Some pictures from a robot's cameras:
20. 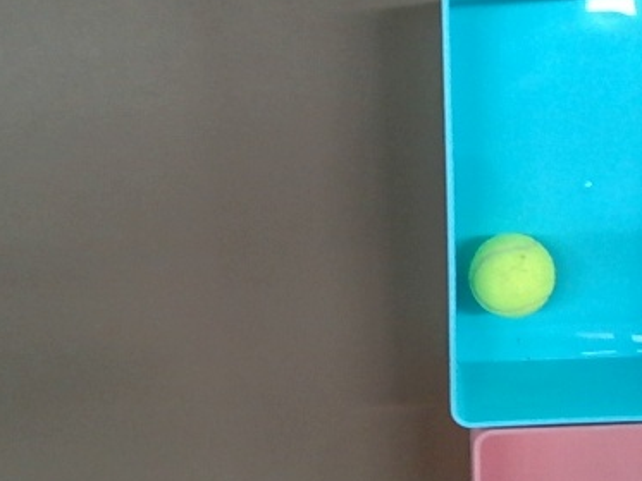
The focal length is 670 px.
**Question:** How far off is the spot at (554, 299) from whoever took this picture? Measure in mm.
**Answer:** 562 mm.

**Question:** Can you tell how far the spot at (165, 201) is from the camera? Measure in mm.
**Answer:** 572 mm.

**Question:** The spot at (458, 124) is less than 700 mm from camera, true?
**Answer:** Yes.

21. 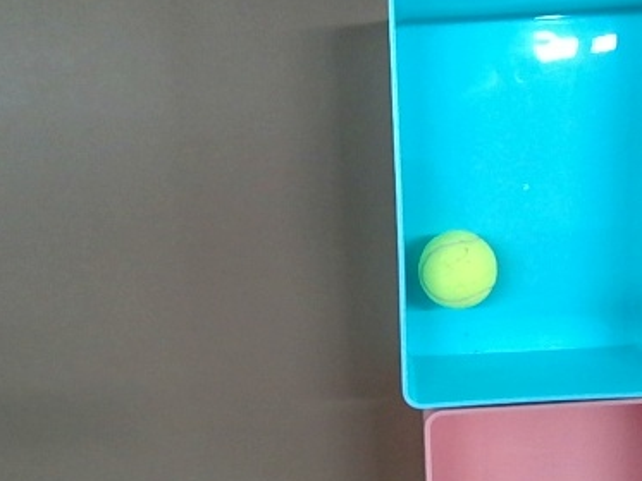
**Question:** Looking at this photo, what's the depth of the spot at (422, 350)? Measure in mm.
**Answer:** 615 mm.

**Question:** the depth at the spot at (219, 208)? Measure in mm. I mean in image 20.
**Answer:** 570 mm.

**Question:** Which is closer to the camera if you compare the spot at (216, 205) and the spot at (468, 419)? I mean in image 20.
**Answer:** The spot at (468, 419).

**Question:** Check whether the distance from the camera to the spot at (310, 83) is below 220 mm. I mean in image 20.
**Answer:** No.

